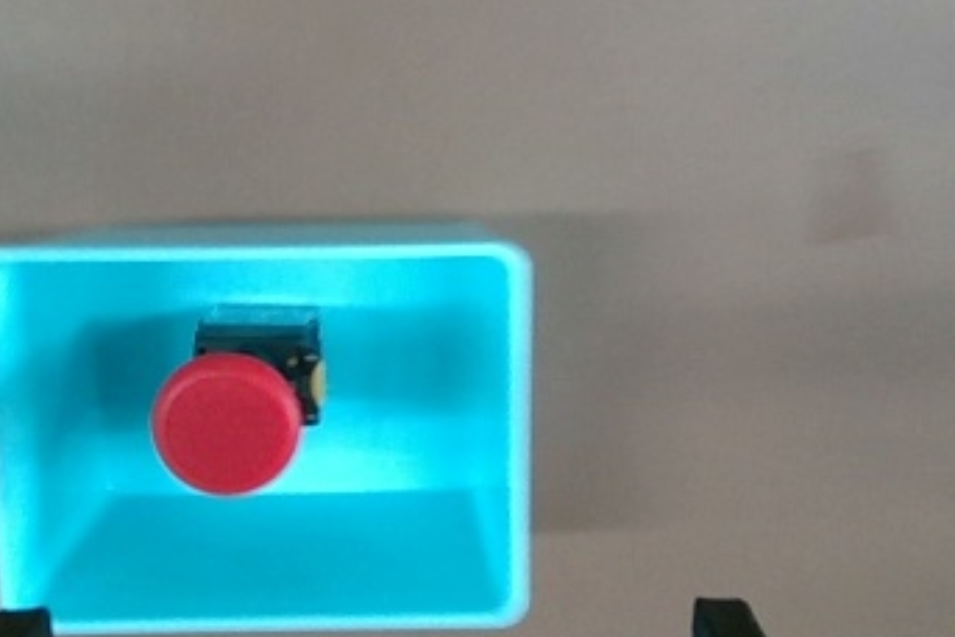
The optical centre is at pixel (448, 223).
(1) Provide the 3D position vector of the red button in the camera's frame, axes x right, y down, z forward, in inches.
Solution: (-2.2, 2.0, 10.8)
